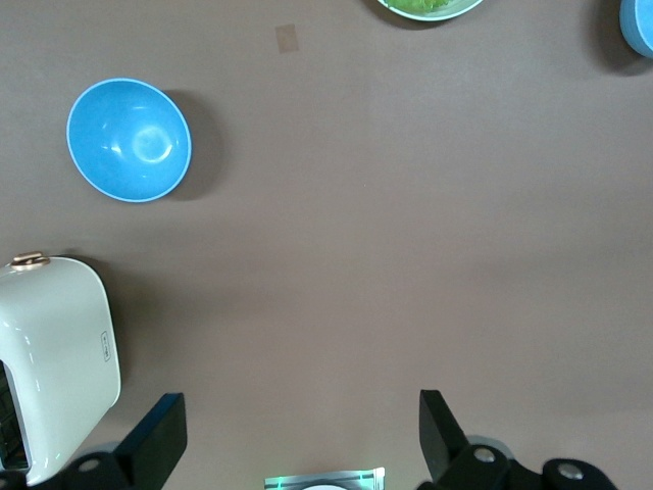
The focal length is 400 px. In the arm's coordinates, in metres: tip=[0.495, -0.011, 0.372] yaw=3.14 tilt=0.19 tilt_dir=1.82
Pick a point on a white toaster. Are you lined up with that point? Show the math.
White toaster: at (51, 357)
Going straight down, the gripper lands at: (307, 220)
Error right in the image ≈ -0.280 m
Error up in the image ≈ -0.115 m
Image right, in the arm's axes = (cos(yaw), sin(yaw)) = (cos(3.14), sin(3.14)) = (-1.000, 0.002)
Image up, in the arm's axes = (-sin(yaw), cos(yaw)) = (-0.002, -1.000)
Move = error right × image right + error up × image up = -0.280 × (-1.000, 0.002) + (-0.115) × (-0.002, -1.000) = (0.280, 0.114) m
Target = tip + move = (0.495, -0.011) + (0.280, 0.114) = (0.775, 0.103) m
Distance to move = √(0.280² + 0.114²) = 0.302 m
Lined up (within 0.02 m)? 0.302 ≥ 0.02, so no
